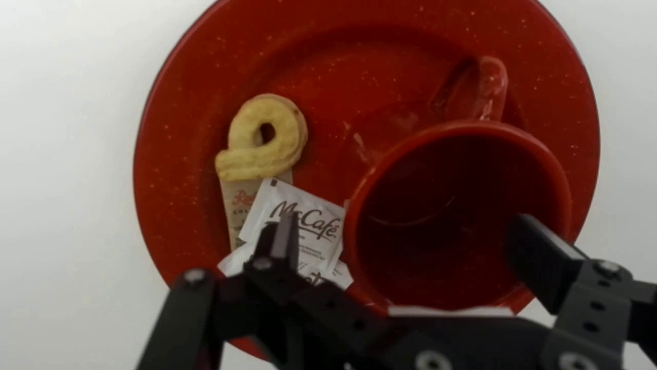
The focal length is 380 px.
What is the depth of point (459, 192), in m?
0.23
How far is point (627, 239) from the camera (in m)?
0.27
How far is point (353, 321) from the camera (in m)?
0.09
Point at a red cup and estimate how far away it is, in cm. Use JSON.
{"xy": [441, 176], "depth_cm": 23.1}
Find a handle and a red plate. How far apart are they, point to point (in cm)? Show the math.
Handle: pixel (470, 96), depth: about 20.7 cm
Red plate: pixel (350, 55), depth: about 20.8 cm
Difference across the image: about 7.0 cm
Depth difference = 20.8 - 20.7 = 0.1 cm
Straight-line distance = sqrt(difference across the image^2 + depth difference^2) = sqrt(7.0^2 + 0.1^2) = 7.0 cm
